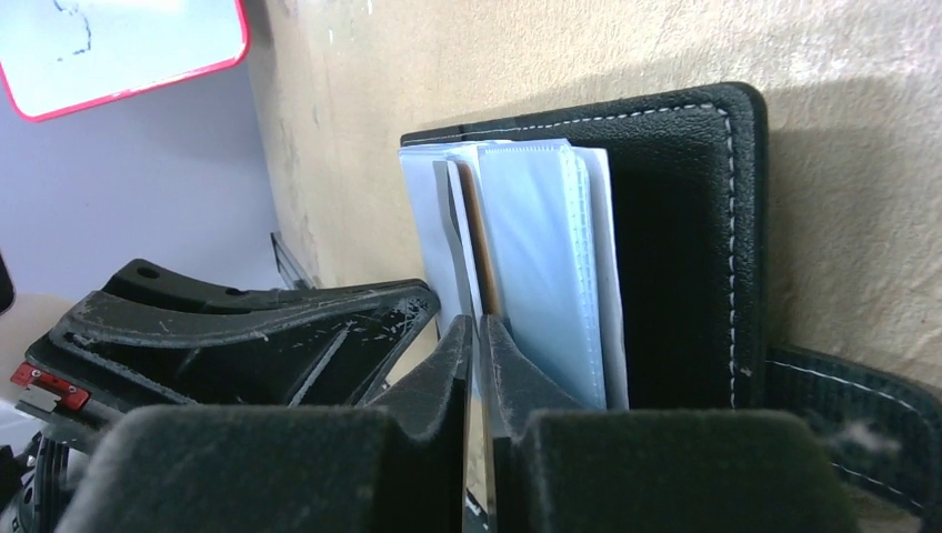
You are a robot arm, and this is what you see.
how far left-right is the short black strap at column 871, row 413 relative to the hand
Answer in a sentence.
The TCP must translate sideways to align with the short black strap at column 871, row 413, by 0.061 m to the right.
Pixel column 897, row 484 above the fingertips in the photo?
No.
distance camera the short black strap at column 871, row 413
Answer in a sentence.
The camera is separated from the short black strap at column 871, row 413 by 0.073 m.
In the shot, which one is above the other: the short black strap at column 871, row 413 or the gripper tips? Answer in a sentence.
The gripper tips appear above the short black strap at column 871, row 413 in the shot.
